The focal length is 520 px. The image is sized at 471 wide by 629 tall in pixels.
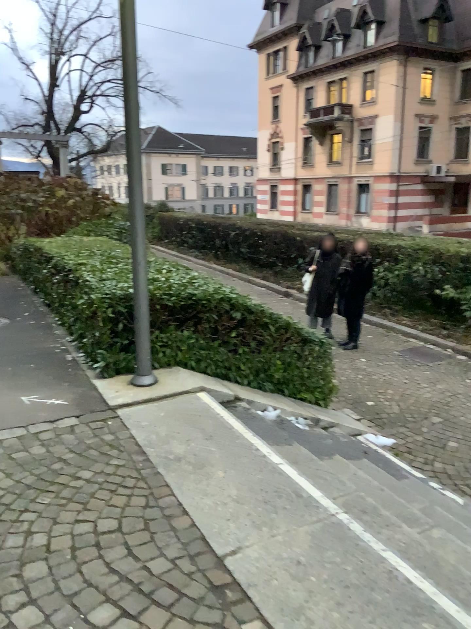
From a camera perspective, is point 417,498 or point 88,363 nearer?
point 417,498

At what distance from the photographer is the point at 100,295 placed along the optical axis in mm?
4414

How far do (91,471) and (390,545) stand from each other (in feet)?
5.24

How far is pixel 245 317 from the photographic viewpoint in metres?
4.82

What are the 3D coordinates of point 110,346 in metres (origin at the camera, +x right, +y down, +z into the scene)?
(-1.07, 0.33, 4.48)

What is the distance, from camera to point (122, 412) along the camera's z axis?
365cm

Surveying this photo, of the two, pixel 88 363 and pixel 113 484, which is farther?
pixel 88 363

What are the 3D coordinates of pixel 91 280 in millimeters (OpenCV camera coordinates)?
(-1289, -246, 4676)

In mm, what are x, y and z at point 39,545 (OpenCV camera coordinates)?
(-861, 1048, 2301)

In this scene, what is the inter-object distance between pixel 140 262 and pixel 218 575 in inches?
91.7

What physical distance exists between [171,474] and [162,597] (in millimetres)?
877

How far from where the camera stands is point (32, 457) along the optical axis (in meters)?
3.03

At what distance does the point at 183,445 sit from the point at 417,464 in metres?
2.39

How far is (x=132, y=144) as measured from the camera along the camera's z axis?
3643 mm

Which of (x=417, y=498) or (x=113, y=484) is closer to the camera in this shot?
(x=113, y=484)

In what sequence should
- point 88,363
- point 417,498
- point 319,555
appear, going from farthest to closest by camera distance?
point 88,363 > point 417,498 > point 319,555

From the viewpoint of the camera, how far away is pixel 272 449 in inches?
128

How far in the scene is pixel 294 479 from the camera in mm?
2818

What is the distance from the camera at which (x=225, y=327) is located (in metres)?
4.81

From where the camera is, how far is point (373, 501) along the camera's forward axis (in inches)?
112

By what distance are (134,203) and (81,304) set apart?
1300mm

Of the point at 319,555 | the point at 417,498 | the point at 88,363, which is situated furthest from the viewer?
the point at 88,363

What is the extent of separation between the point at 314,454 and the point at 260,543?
3.96 feet
